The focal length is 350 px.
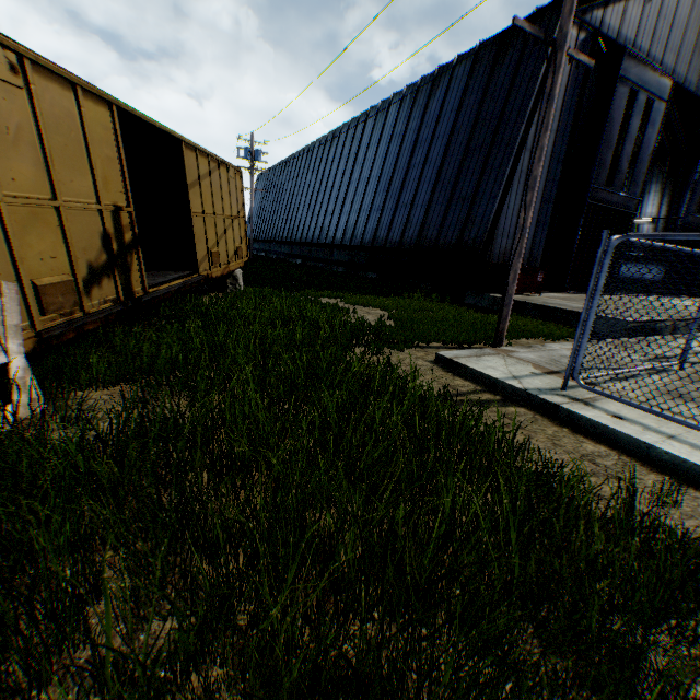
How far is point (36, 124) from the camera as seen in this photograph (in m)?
4.28

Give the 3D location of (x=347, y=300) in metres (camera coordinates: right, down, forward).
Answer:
(-0.10, -1.76, 12.38)

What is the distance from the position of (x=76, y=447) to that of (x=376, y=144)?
995 inches

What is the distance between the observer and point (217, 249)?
10.4 m

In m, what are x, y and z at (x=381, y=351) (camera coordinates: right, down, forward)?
(0.62, 0.03, 6.93)

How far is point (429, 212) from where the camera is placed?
1747cm

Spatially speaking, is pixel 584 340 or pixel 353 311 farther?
pixel 353 311

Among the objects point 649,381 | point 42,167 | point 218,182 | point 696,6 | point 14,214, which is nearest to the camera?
point 14,214

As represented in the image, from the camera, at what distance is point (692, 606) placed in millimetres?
2004

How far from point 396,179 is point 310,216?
506 inches

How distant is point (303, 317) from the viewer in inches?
287

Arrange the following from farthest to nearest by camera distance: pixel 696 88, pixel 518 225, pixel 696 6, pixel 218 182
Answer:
pixel 696 88
pixel 696 6
pixel 218 182
pixel 518 225

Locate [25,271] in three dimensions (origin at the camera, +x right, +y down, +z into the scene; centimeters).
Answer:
(-379, -91, 409)

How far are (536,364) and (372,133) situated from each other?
76.4ft

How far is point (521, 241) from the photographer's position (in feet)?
23.7

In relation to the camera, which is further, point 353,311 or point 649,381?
point 353,311

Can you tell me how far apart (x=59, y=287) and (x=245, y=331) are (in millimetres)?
2456

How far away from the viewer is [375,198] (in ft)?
72.7

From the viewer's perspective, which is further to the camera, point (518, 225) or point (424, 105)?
point (424, 105)

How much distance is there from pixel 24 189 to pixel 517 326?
1076cm

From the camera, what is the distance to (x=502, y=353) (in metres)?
6.87

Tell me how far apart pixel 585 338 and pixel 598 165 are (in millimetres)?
16718

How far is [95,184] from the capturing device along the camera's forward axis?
17.4 feet
